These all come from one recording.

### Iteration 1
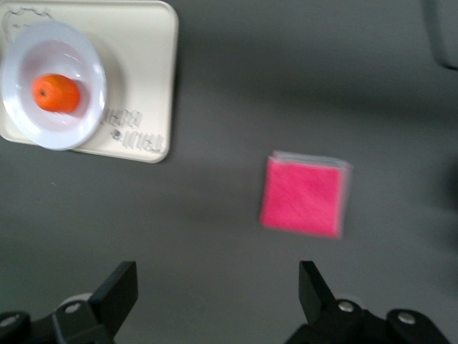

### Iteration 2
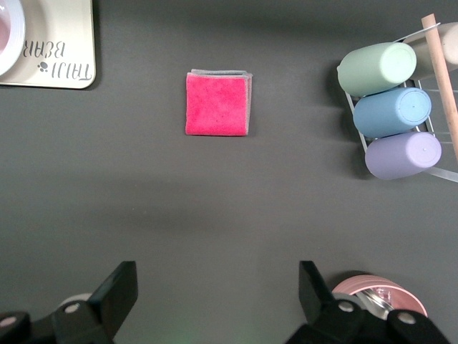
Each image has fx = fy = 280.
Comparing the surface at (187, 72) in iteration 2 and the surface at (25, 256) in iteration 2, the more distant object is the surface at (25, 256) in iteration 2.
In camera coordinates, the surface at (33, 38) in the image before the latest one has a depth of 0.495 metres.
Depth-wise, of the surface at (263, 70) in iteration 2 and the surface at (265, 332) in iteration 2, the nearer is the surface at (263, 70) in iteration 2.
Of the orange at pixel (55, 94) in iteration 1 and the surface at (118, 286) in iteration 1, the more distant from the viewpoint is the orange at pixel (55, 94) in iteration 1.
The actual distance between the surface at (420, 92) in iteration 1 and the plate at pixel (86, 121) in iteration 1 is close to 0.555 metres.
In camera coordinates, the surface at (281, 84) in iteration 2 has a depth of 0.527 metres.
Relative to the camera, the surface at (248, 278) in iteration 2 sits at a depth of 0.619 metres.
